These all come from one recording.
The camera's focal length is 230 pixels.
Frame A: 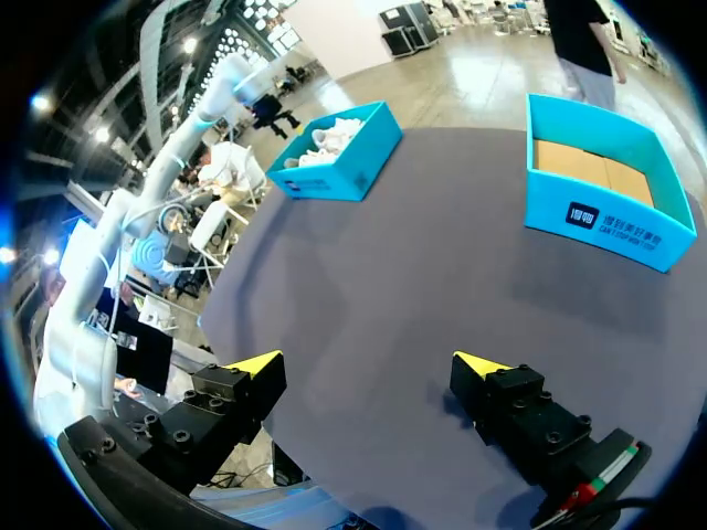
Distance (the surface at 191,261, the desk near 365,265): 2649 mm
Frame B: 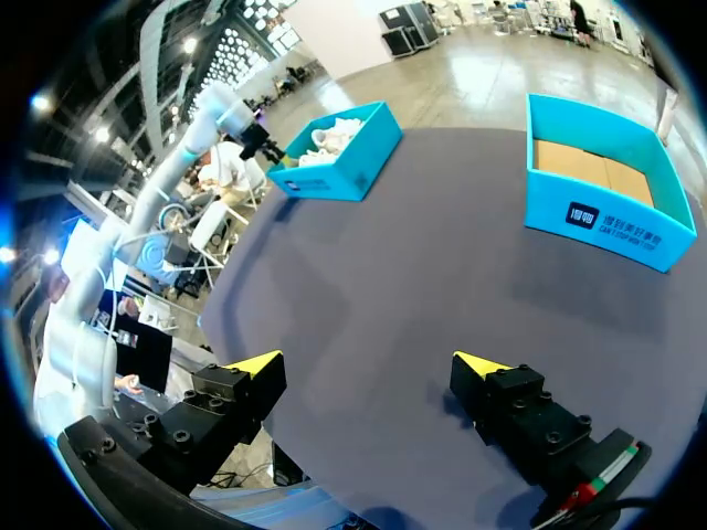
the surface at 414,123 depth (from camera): 2073 mm
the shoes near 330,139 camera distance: 673 mm
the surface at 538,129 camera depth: 382 mm
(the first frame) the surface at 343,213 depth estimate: 618 mm
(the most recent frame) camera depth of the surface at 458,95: 2019 mm
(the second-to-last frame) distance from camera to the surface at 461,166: 496 mm
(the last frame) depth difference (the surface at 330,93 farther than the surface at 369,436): 3627 mm
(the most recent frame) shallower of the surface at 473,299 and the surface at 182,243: the surface at 473,299
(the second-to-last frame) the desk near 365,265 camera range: 505 mm
